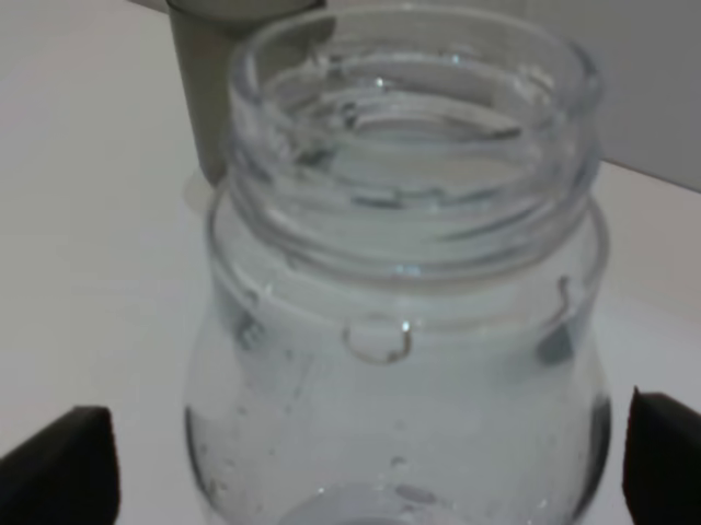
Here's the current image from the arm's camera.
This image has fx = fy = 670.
Report the depth value at point (x=84, y=254). [centimetres] Digits only. 27.3
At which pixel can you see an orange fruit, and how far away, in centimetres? Not found
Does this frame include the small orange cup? No
Where in the image can you see a grey cup? (x=207, y=100)
